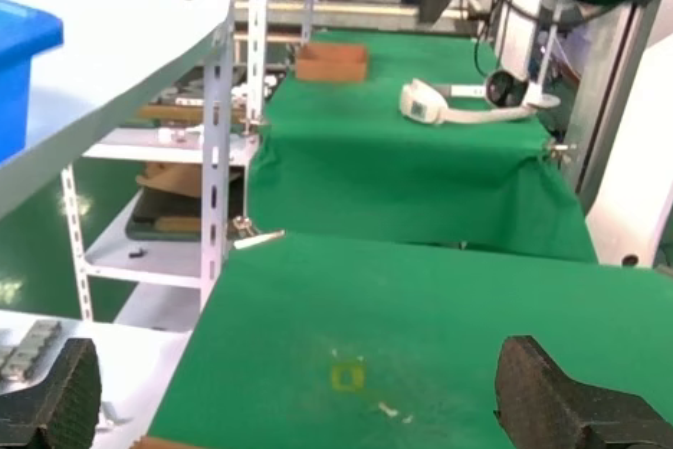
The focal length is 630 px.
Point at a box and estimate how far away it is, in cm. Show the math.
Location: (334, 62)
Edge pixels: (296, 61), (367, 61)
Size in pixels = 367 - 296 = 71 px
Real size ≈ 18.2 cm
Distance from the camera = focal length * real size / size in pixels = 630 * 18.2 / 71 = 161.5 cm
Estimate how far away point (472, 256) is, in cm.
80.3
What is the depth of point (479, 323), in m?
0.68
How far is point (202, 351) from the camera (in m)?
0.63
